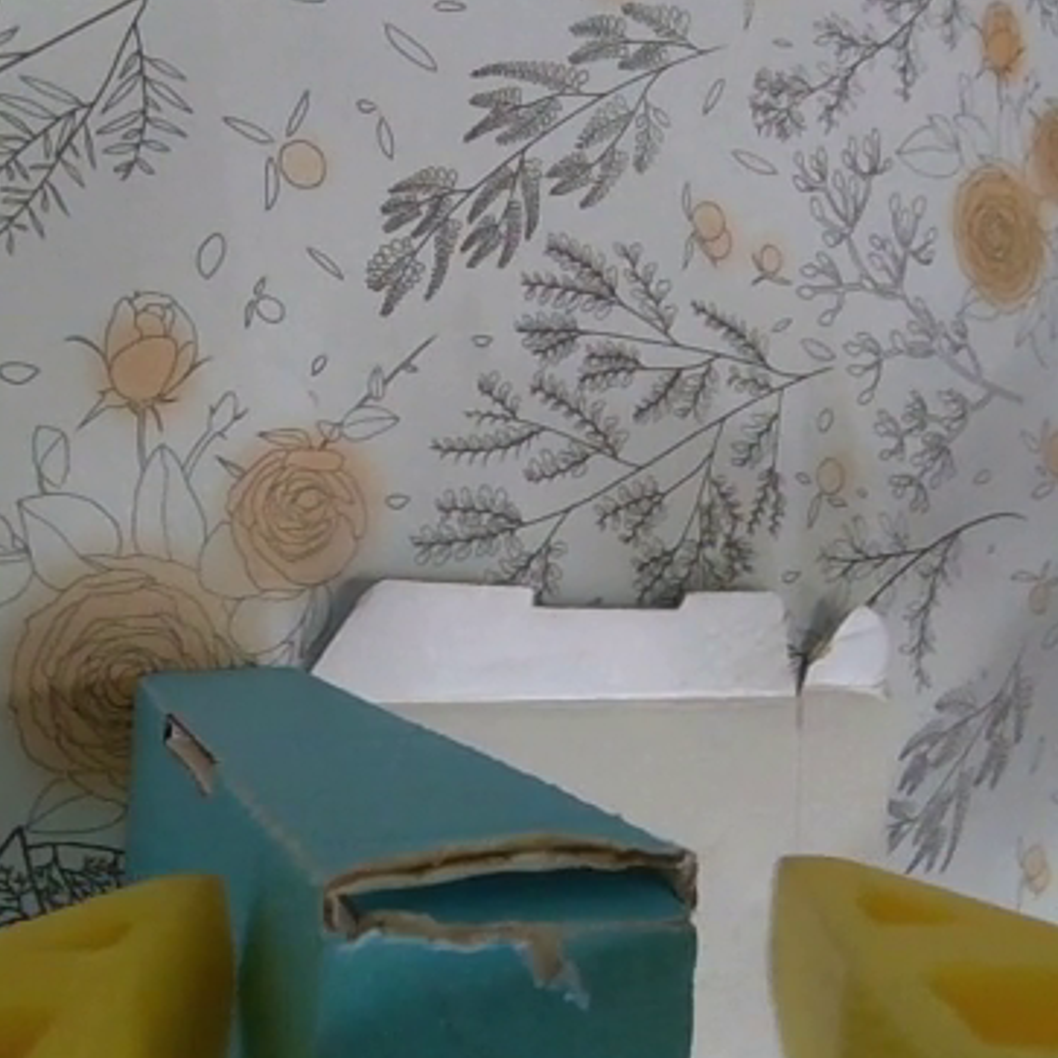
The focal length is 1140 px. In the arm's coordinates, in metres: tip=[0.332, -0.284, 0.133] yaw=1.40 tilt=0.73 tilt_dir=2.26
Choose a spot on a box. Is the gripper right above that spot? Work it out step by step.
Box: pixel (467, 945)
Going straight down, the gripper lands at: (495, 918)
Gap right in the picture ~ -0.011 m
Gap up in the picture ~ 0.002 m
Picture right, in the arm's axes = (cos(yaw), sin(yaw)) = (cos(1.40), sin(1.40)) = (0.170, 0.985)
Picture up, in the arm's axes = (-sin(yaw), cos(yaw)) = (-0.985, 0.170)
Move = gap right * picture right + gap up * picture up = -0.011 * (0.170, 0.985) + 0.002 * (-0.985, 0.170) = (-0.004, -0.010) m
Goal = tip + move = (0.332, -0.284) + (-0.004, -0.010) = (0.328, -0.294) m
Length of the move = sqrt((-0.004)**2 + (-0.010)**2) = 0.011 m
Lined up (within 0.02 m)? 0.011 < 0.02, so yes
